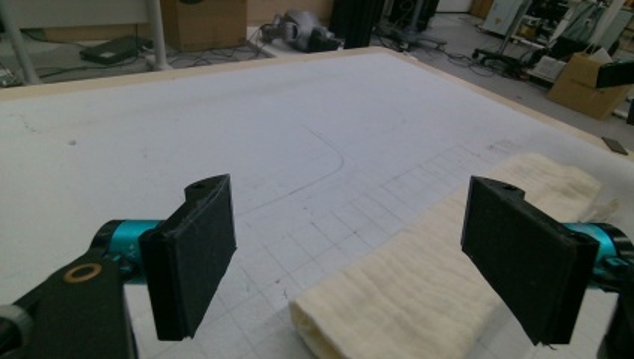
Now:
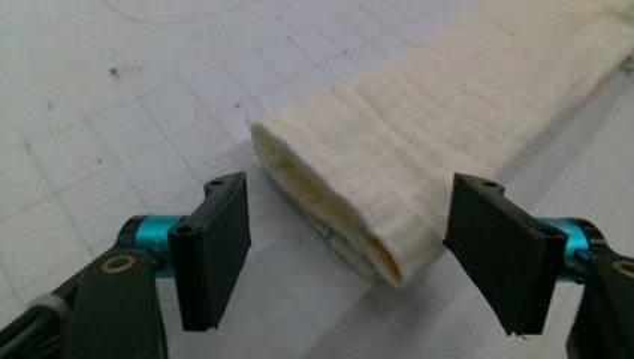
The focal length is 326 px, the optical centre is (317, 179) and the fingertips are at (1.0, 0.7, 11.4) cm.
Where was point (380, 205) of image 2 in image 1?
out of view
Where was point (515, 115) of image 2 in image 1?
[482, 286]
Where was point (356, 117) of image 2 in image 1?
[362, 293]
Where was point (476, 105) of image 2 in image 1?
[452, 278]
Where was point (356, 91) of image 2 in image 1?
[362, 272]
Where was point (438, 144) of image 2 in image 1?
[426, 310]
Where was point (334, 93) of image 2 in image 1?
[345, 275]
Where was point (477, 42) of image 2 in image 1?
[451, 225]
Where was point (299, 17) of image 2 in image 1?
[320, 205]
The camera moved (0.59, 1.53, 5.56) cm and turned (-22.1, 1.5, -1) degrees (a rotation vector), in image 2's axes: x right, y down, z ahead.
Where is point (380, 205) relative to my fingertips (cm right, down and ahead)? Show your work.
Match in image 1: out of view, so can't triangulate
Depth ≈ 10.4 cm
Right of the camera = (x − centre x) × depth ÷ focal length = (380 − 317) × 10.4 ÷ 326 = 2.0 cm
Down from the camera = (y − centre y) × depth ÷ focal length = (205 − 179) × 10.4 ÷ 326 = 0.8 cm
From the fingertips = (right, down, depth) − fingertips = (2.0, 0.8, 10.4) − (1.0, 0.7, 11.4) = (1.0, 0.1, -1.0) cm
If I closed now, would that point be between the fingertips? yes
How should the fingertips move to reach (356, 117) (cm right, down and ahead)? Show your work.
Match in image 1: (362, 293)
Lens distortion: small
Without the rotation = (362, 293) rotated by (22.1, -1.5, 1) degrees = (350, 163)
Shift in y = 163 − 117 = 46 px
Pixels from centre = 163 − 179 = -16 px
Depth = (focal length × move down − pixels from centre × move ahead) ÷ shift = (326 × 1.53 − (-16) × 5.56) ÷ 46 = (498.78 − (-88.96)) ÷ 46 = 587.74 ÷ 46 = 12.8 cm
Right of the camera = (x − centre x) × depth ÷ focal length = (356 − 317) × 12.8 ÷ 326 = 1.5 cm
Down from the camera = (y − centre y) × depth ÷ focal length = (117 − 179) × 12.8 ÷ 326 = -2.4 cm
From the fingertips = (right, down, depth) − fingertips = (1.5, -2.4, 12.8) − (1.0, 0.7, 11.4) = (0.5, -3.1, 1.4) cm
If I closed now, would that point be between the fingertips? no
